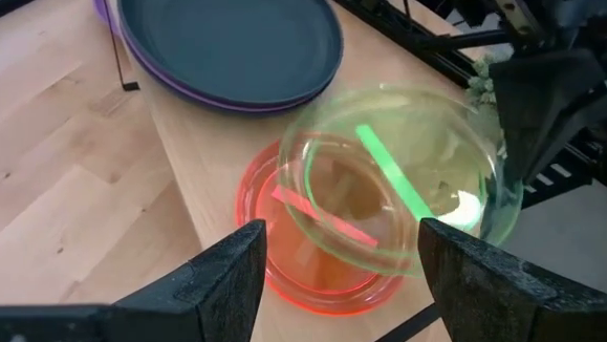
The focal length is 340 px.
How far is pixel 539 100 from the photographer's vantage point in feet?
0.684

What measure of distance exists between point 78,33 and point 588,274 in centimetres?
241.6

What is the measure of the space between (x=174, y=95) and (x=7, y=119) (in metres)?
0.241

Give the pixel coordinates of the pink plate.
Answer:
[312,250]

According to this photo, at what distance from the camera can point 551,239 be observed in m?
1.823

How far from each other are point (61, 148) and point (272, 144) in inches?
10.56

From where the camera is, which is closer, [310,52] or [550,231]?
[310,52]

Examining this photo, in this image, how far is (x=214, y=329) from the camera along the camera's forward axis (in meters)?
0.065

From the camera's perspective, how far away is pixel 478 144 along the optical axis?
0.232m

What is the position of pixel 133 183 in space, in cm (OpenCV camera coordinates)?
(-20.0, 1.4, 40.5)

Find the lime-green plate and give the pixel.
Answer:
(402, 182)

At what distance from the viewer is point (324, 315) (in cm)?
25.7

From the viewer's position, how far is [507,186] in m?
0.219

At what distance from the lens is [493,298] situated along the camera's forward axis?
2.67 inches

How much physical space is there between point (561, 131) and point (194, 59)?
278mm

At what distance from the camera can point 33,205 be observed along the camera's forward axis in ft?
1.192

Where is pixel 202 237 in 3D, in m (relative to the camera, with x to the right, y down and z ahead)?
(-0.076, 0.051, 0.260)

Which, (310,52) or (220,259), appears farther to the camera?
(310,52)

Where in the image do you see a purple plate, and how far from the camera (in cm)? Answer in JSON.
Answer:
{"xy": [264, 109], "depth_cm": 29.0}
